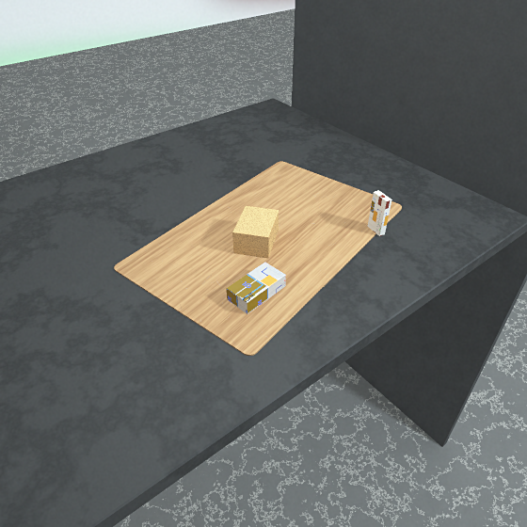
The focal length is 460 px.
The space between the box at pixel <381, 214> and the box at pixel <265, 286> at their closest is 21 centimeters.
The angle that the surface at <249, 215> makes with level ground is 0°.
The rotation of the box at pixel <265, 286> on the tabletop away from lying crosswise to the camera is 46°.
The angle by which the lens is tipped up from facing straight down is 49°.
